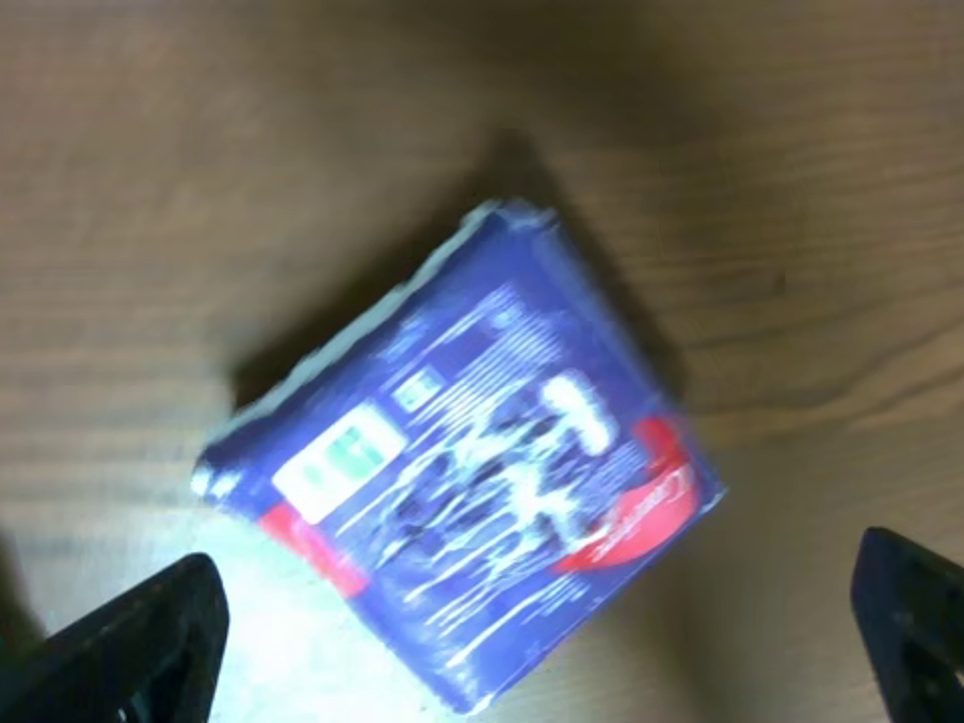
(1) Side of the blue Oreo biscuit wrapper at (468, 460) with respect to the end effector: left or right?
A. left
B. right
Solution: A. left
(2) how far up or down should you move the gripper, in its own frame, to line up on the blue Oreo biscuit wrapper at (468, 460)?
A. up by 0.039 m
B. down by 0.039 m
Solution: B. down by 0.039 m
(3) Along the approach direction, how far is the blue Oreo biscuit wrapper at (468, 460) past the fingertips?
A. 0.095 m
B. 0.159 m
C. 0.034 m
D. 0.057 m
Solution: A. 0.095 m
